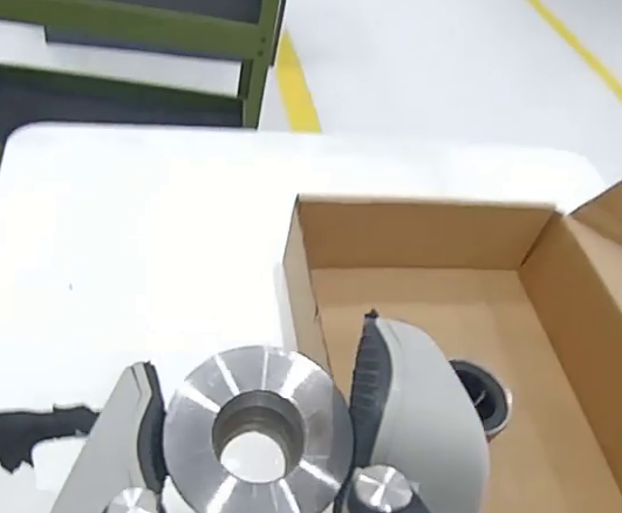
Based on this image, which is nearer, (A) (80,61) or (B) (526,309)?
(B) (526,309)

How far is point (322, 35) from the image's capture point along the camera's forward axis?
2.077 meters

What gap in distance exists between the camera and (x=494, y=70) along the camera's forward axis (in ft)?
6.889

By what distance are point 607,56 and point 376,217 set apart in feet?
7.821

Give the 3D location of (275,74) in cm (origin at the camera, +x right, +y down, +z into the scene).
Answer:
(-12.0, -55.2, 183.6)

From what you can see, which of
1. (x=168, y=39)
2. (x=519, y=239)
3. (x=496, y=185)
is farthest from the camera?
(x=168, y=39)

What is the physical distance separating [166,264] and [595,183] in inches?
17.63

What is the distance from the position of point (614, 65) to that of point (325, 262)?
2343mm

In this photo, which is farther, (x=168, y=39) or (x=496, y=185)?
(x=168, y=39)

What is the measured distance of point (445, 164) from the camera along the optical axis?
589 mm

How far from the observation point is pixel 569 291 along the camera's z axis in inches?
16.65

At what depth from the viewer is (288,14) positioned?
2.151 m

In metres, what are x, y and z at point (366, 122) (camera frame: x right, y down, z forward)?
(0.148, -0.382, 1.724)

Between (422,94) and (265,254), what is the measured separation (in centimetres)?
156.6

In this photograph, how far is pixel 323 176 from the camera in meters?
0.542

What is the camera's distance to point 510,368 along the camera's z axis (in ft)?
1.342

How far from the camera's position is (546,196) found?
579 mm

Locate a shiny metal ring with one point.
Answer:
(255, 452)
